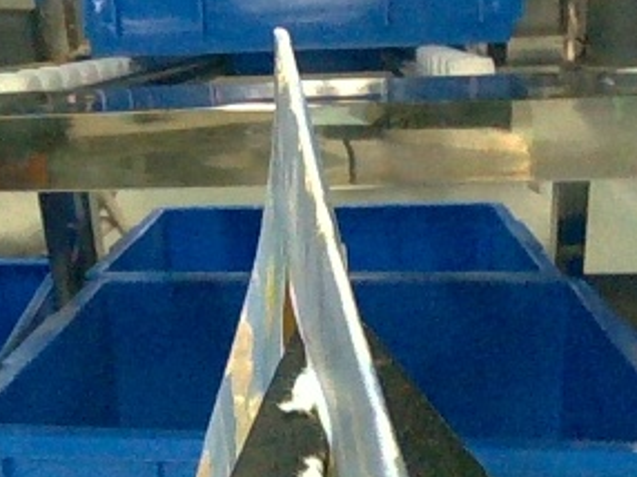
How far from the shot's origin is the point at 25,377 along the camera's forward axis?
66.0cm

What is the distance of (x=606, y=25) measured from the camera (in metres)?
0.976

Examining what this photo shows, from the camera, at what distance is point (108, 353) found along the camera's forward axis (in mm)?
869

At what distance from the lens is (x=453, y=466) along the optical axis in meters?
0.077

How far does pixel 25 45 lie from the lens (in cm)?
103.7

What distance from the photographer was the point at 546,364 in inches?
33.65

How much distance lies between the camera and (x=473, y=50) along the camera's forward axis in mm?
665

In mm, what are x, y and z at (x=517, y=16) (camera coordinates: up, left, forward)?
(159, -142, 643)

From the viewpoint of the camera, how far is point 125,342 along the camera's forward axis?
88.7 cm

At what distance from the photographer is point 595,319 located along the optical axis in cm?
75.4

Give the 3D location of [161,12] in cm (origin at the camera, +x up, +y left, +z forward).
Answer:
(17.0, 11.8, 65.5)
